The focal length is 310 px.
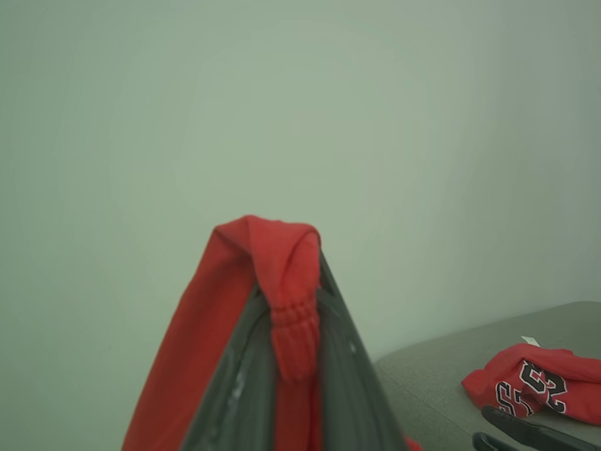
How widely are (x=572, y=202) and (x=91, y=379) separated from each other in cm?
148.1

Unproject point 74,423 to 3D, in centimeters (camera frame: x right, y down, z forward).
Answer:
(-39.0, 34.2, 47.6)

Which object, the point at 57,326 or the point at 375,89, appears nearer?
the point at 57,326

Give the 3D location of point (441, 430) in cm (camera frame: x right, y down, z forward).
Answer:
(24.0, 34.8, 49.4)

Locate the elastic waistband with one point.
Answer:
(289, 314)

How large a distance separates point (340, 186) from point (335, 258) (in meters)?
0.157

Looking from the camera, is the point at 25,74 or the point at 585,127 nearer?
the point at 25,74

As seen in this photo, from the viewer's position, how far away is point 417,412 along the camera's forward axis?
540 millimetres

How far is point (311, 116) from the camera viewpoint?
0.603m

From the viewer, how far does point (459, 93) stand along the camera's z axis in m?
0.749

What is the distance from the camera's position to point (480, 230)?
2.791ft

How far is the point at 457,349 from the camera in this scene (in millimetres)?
694

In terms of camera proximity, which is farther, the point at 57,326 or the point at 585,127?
the point at 585,127

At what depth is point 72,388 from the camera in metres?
0.474

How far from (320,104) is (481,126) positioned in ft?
1.545

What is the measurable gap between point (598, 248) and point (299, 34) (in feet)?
4.714

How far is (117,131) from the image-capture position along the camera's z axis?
1.531 ft

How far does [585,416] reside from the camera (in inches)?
16.92
